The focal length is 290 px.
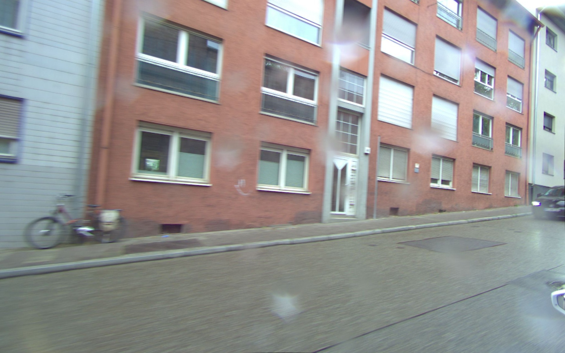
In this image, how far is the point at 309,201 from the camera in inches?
398

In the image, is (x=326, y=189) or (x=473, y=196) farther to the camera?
(x=473, y=196)

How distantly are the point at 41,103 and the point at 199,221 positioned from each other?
445cm

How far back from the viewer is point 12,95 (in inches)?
244

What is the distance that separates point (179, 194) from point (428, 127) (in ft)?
37.6

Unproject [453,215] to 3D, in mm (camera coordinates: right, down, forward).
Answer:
(7045, 1490, 12064)

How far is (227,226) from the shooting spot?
28.3 feet

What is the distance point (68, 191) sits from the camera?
6.69 m

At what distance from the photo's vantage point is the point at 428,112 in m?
13.7

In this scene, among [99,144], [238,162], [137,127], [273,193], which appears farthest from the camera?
[273,193]

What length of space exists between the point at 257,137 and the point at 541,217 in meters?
12.2

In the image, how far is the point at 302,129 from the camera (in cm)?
995

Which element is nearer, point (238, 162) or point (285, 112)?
point (238, 162)

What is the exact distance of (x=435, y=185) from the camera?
45.2 feet

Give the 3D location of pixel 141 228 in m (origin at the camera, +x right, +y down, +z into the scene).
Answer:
(-3.69, 1.22, 7.44)

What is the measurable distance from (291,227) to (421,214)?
6510mm

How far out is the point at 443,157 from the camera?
1450 centimetres

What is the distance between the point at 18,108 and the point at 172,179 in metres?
3.48

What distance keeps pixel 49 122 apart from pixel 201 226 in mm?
4223

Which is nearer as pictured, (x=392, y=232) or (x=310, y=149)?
(x=392, y=232)

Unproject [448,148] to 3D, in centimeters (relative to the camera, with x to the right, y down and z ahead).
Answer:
(815, -142, 1439)

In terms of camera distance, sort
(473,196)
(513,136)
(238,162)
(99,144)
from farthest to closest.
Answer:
(513,136), (473,196), (238,162), (99,144)

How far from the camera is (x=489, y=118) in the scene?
16661mm
